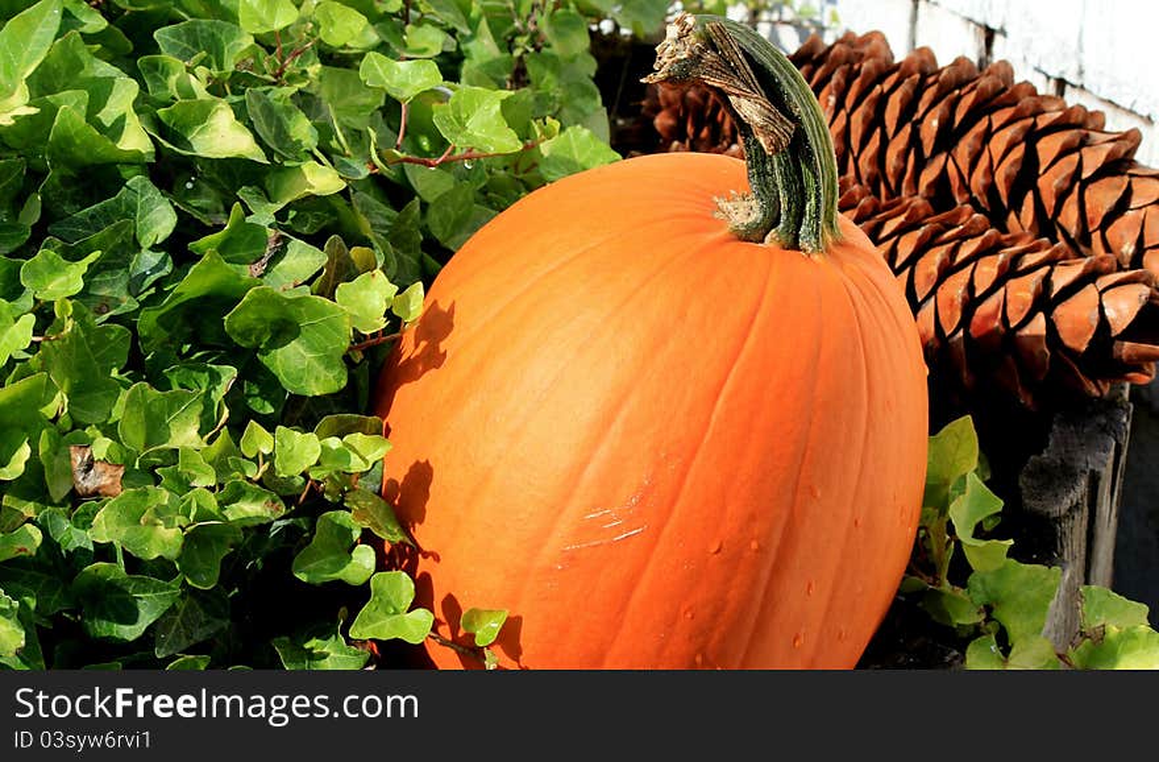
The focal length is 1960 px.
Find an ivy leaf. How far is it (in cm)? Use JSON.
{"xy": [294, 338], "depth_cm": 88.4}
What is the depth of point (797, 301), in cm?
88.0
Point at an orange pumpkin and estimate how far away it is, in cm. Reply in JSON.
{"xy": [657, 430], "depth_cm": 85.8}
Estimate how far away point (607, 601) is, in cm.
87.2
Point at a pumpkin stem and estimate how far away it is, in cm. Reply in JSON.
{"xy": [763, 129], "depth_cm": 88.9}
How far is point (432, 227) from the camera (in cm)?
103.0
